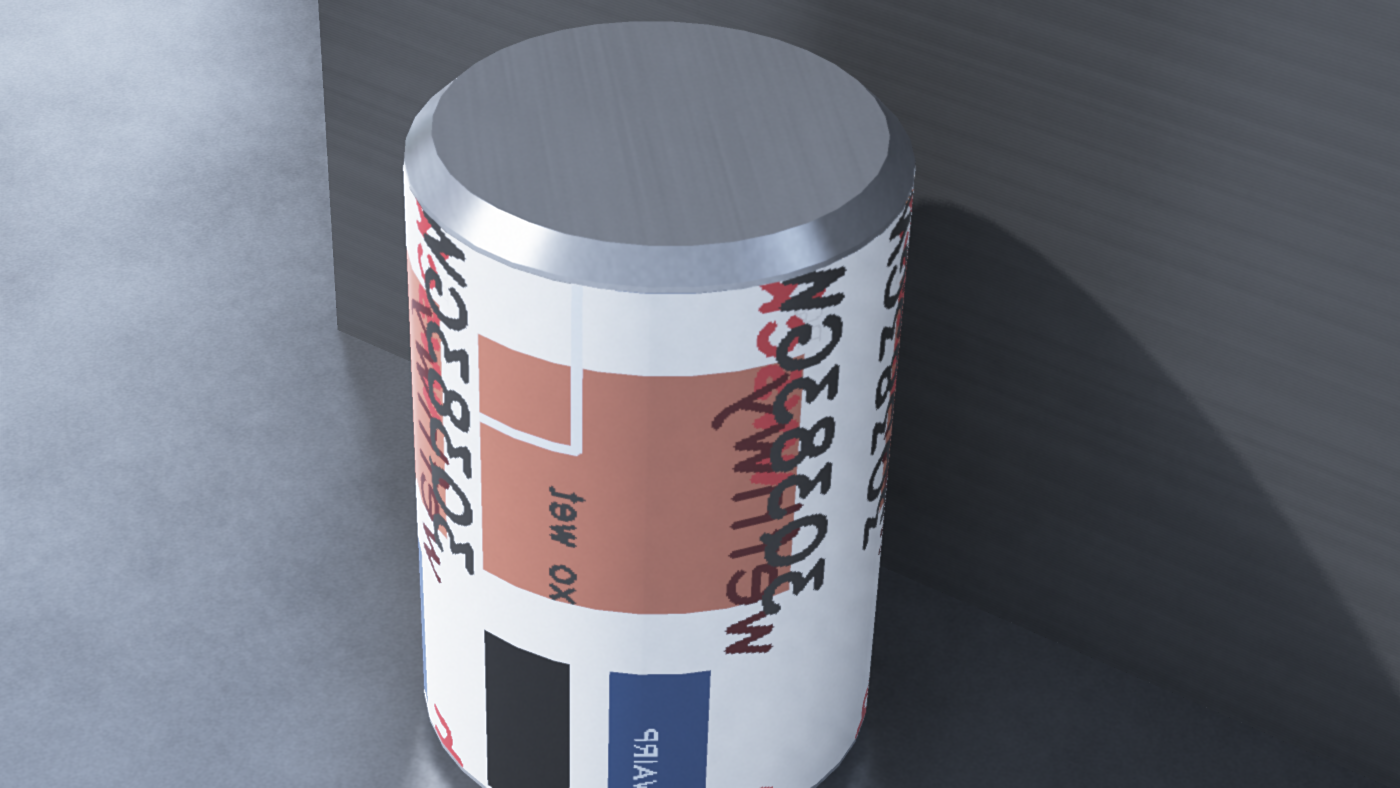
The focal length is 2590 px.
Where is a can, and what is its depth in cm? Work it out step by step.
Location: (652, 405)
Edge pixels: (413, 404), (893, 404)
Size in the image = 893 − 413 = 480 px
Real size ≈ 7.1 cm
Distance = focal length × real size / size in the image = 2590 × 7.1 / 480 = 38.3 cm
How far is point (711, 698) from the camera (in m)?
0.389
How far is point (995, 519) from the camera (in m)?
0.446
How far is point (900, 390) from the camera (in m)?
0.445
